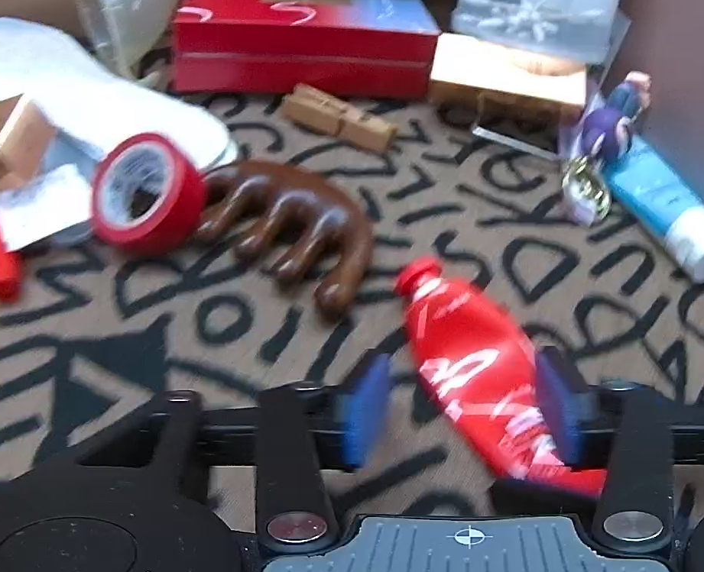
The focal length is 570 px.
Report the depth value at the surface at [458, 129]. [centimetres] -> Estimated at 30.0 centimetres.
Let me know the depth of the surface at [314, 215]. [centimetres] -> It's about 22.6 centimetres away.
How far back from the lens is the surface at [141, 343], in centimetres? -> About 19.9 centimetres.
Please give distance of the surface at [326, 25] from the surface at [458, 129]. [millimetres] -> 92 millimetres
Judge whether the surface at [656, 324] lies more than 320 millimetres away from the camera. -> no
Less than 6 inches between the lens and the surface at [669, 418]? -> yes
